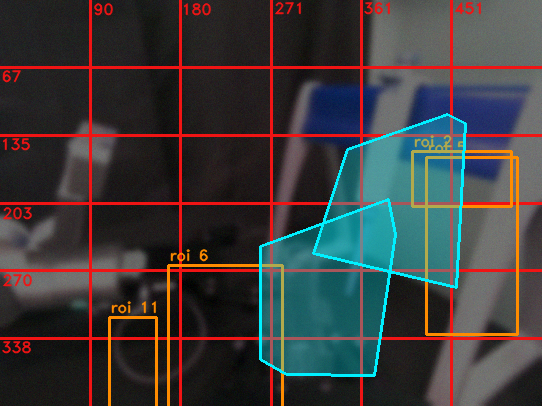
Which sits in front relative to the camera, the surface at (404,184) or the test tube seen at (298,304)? test tube seen at (298,304)
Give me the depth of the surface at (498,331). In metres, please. 0.378
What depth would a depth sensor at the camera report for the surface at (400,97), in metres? 0.291
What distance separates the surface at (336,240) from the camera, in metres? 0.579
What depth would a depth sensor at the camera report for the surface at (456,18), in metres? 0.636
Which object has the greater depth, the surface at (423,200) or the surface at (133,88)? surface at (423,200)
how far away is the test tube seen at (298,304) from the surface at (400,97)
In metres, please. 0.230
